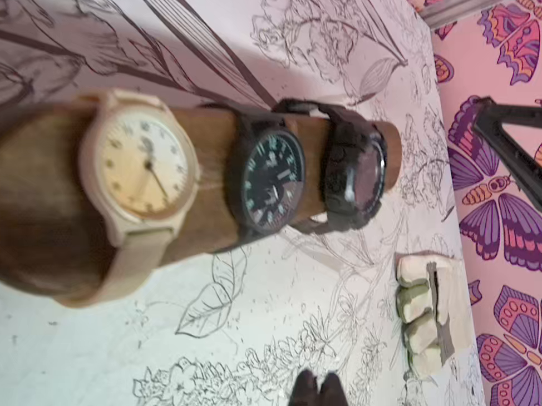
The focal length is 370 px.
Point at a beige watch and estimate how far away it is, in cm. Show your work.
Location: (140, 169)
Endpoints: (126, 295), (145, 94)
Span in the image = √((145 - 126)² + (295 - 94)²) = 202 px
Physical span ≈ 5.5 cm
Distance = focal length × physical span / span in the image = 370 × 5.5 / 202 = 10.1 cm
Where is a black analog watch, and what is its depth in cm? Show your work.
Location: (272, 177)
Endpoints: (258, 238), (272, 120)
Span in the image = √((272 - 258)² + (238 - 120)²) = 119 px
Physical span ≈ 4.4 cm
Distance = focal length × physical span / span in the image = 370 × 4.4 / 119 = 13.7 cm
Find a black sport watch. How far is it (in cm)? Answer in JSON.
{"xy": [354, 175], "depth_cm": 18.6}
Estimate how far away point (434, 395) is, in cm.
47.8
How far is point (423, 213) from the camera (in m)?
0.55
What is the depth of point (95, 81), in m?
0.19
